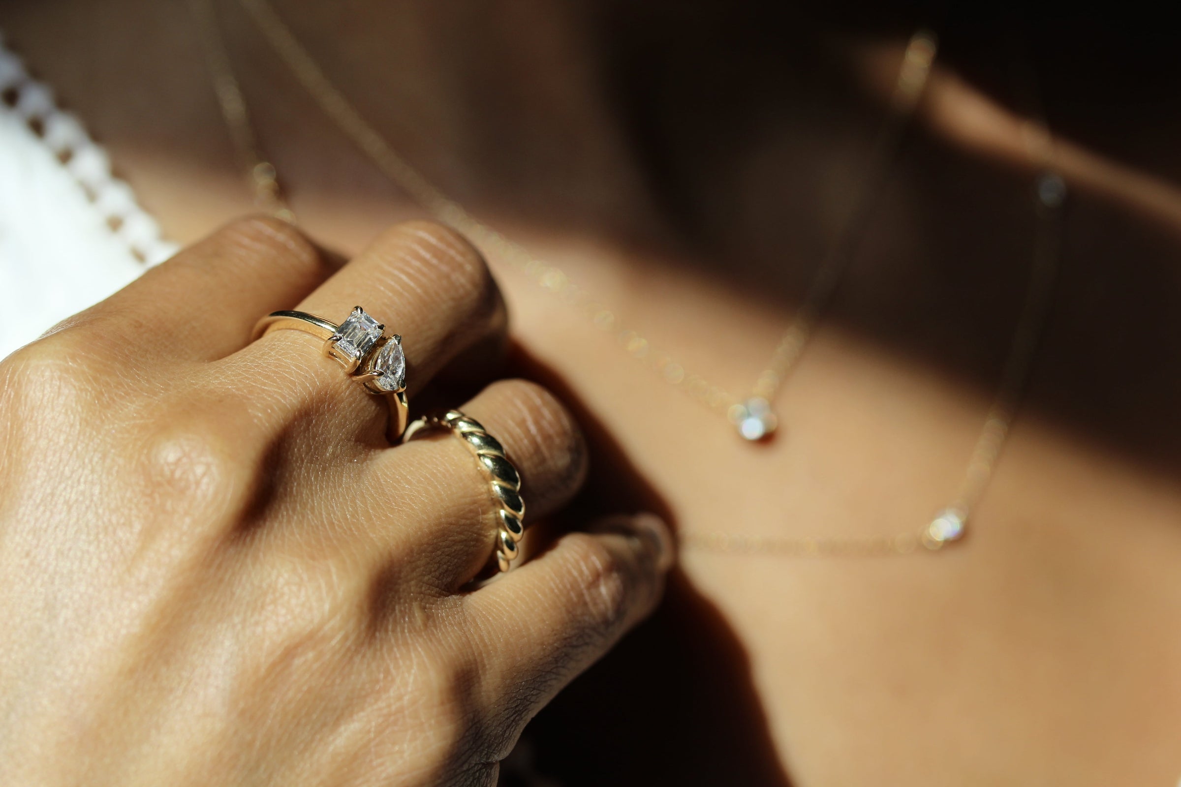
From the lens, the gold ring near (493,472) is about 126 mm away.
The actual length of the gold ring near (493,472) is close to 20 mm.
